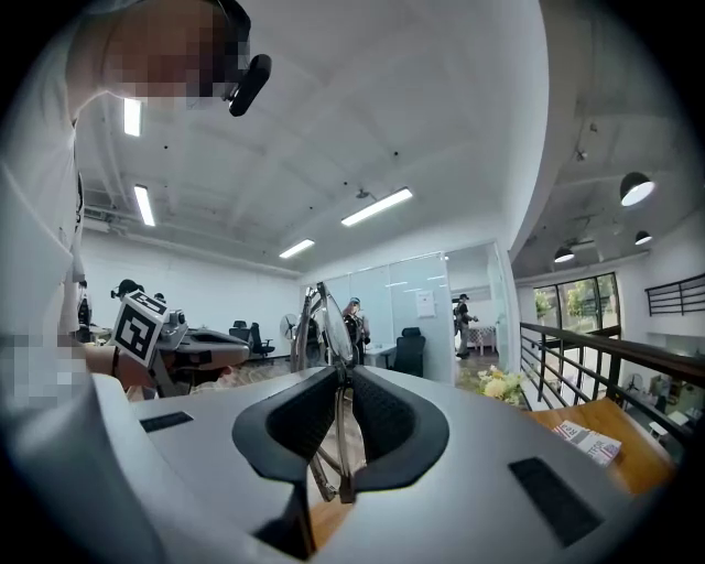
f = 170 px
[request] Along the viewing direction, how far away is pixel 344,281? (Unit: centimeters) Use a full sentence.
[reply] The estimated depth of pixel 344,281 from the camera is 420.6 cm.
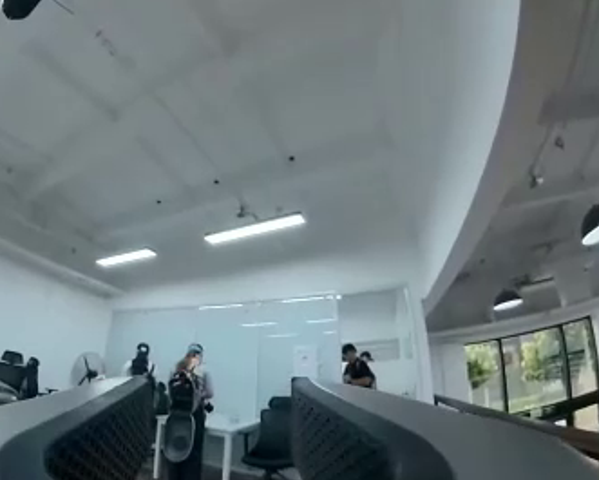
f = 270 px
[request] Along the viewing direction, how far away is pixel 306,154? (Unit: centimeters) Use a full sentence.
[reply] The estimated depth of pixel 306,154 from the camera is 331.5 cm.
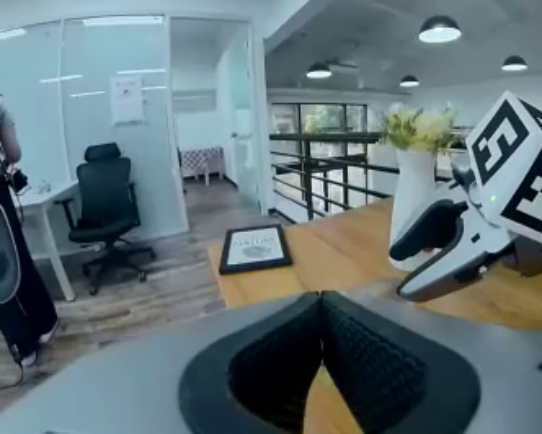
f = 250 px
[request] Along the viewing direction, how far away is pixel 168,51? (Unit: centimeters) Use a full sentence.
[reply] The estimated depth of pixel 168,51 from the camera is 218.0 cm.
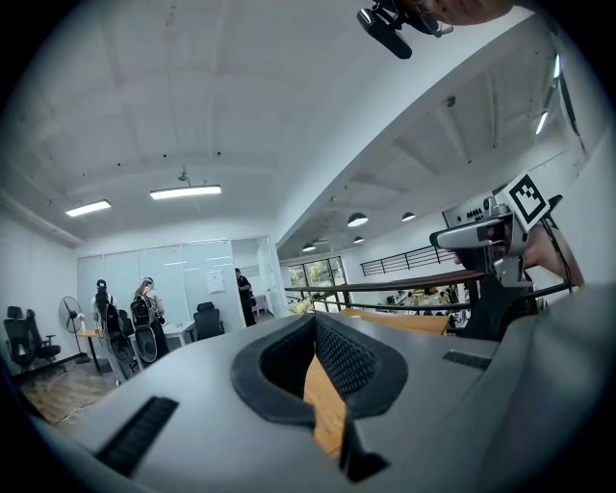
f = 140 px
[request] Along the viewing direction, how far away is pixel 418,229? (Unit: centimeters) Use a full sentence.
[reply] The estimated depth of pixel 418,229 from the camera is 591.3 cm.
